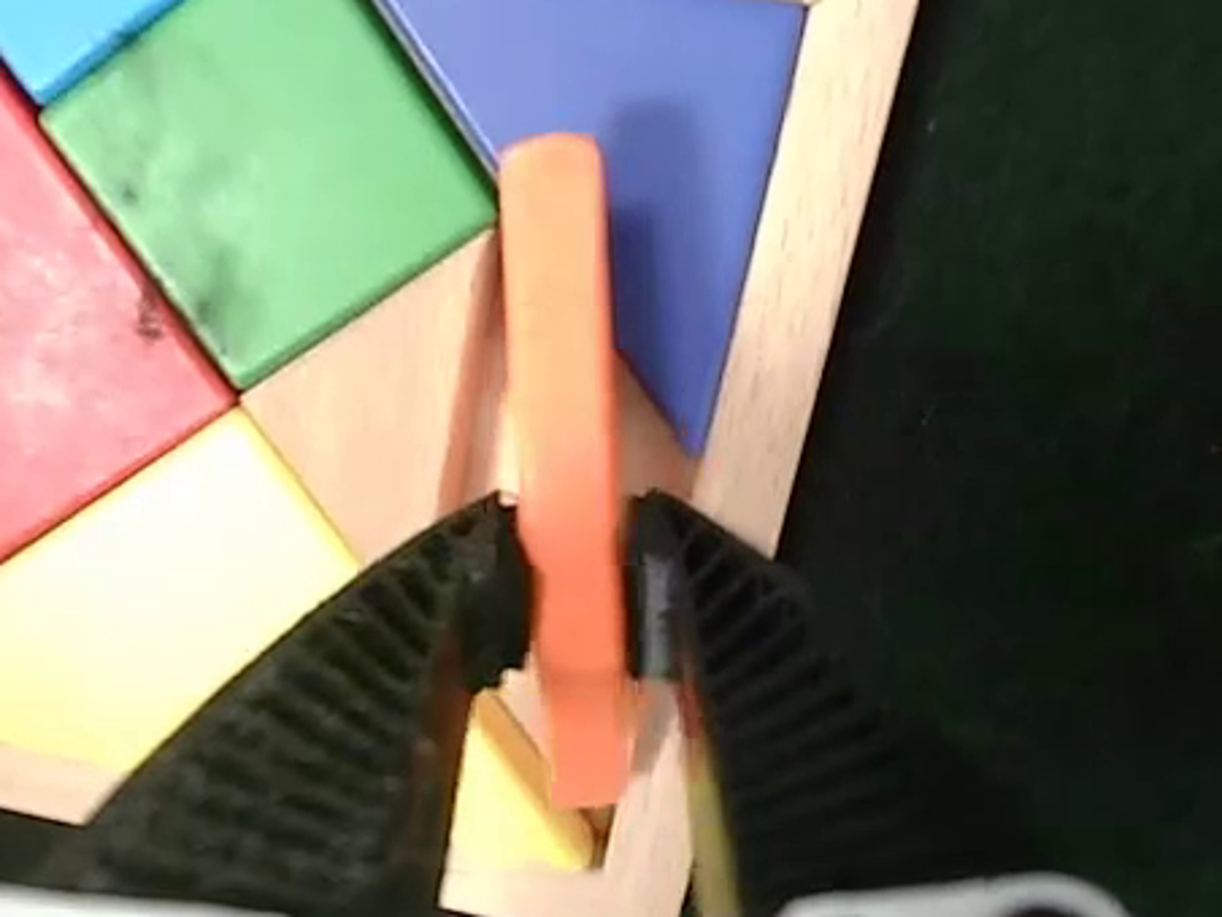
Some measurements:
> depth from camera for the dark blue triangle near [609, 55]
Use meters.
It's roughly 0.128 m from the lens.
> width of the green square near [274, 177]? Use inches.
I'd estimate 1.5 in.
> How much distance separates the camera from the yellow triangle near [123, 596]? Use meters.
Roughly 0.149 m.
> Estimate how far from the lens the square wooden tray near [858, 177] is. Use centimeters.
Depth: 12.9 cm.
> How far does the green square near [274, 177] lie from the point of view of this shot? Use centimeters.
About 13.3 cm.
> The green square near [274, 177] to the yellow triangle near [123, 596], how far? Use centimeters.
Roughly 5.6 cm.
